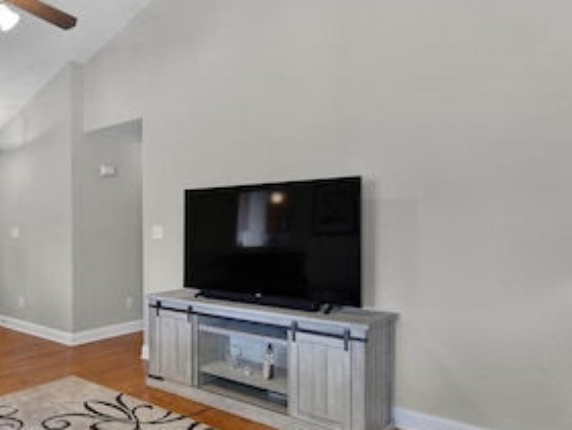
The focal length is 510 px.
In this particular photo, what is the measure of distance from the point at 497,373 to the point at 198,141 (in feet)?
8.68

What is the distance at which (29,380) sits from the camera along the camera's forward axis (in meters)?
3.73

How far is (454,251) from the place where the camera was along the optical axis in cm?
338

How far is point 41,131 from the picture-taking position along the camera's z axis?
5265mm

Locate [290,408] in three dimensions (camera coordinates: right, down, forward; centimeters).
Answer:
(-2, 122, 325)

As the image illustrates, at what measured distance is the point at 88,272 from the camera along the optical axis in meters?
5.17

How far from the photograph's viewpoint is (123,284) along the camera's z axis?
18.5ft

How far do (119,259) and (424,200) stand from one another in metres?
3.54

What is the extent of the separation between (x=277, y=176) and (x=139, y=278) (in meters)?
2.81

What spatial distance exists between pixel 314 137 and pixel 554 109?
4.36ft

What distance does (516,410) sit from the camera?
325 centimetres

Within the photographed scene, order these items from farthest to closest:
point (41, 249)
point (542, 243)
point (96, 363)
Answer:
point (41, 249), point (96, 363), point (542, 243)

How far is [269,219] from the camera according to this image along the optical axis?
363 centimetres

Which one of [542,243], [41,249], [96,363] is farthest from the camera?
[41,249]

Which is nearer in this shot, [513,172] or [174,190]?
[513,172]

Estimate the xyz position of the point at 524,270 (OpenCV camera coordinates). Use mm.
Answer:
(1216, 313, 3238)

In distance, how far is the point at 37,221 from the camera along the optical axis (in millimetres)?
5355

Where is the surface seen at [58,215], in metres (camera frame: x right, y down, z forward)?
(-2.54, -0.01, 5.15)

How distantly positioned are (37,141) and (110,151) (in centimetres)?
87

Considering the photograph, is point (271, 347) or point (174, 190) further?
point (174, 190)

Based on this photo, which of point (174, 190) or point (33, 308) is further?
point (33, 308)

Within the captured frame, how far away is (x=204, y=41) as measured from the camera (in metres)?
4.28

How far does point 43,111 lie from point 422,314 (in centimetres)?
434
